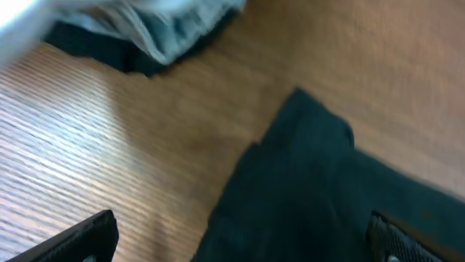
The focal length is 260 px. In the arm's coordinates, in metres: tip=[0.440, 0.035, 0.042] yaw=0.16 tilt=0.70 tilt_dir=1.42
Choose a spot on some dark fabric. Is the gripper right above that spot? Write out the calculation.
Dark fabric: at (306, 188)
Where the gripper would land: (218, 210)
Error right in the image ≈ 0.055 m
Error up in the image ≈ 0.012 m
Image right, in the arm's axes = (cos(yaw), sin(yaw)) = (cos(0.16), sin(0.16)) = (0.987, 0.159)
Image up, in the arm's axes = (-sin(yaw), cos(yaw)) = (-0.159, 0.987)
Move = error right × image right + error up × image up = 0.055 × (0.987, 0.159) + 0.012 × (-0.159, 0.987) = (0.052, 0.021) m
Target = tip + move = (0.440, 0.035) + (0.052, 0.021) = (0.492, 0.056) m
Distance to move = √(0.052² + 0.021²) = 0.056 m
Lined up (within 0.02 m)? 0.056 ≥ 0.02, so no
